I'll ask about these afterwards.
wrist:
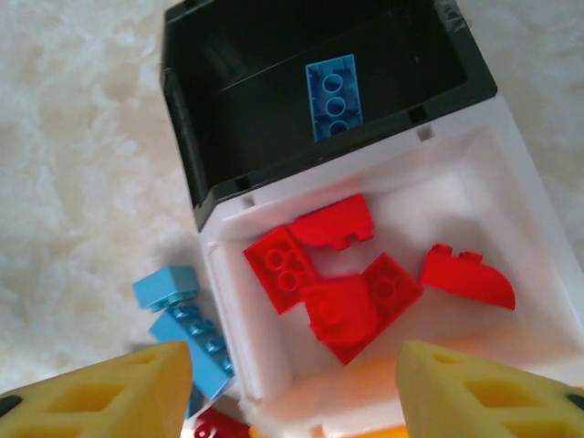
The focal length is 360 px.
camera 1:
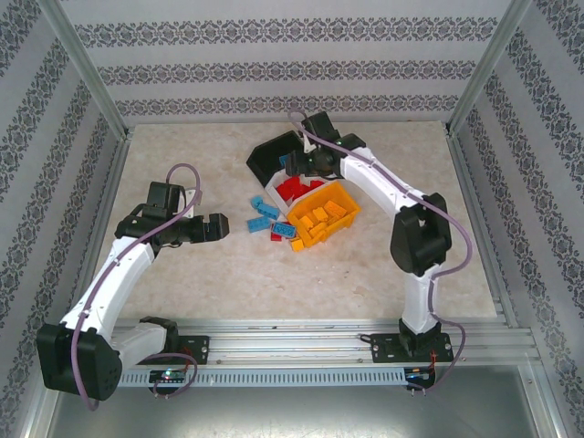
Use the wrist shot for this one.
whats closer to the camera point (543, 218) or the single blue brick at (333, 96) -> Point (543, 218).
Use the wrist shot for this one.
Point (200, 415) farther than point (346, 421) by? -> 8.5 centimetres.
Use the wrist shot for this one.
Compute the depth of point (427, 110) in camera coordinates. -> 16.3 centimetres.
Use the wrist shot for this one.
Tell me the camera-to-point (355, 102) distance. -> 23.2 centimetres.
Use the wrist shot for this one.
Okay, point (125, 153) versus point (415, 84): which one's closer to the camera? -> Point (415, 84).
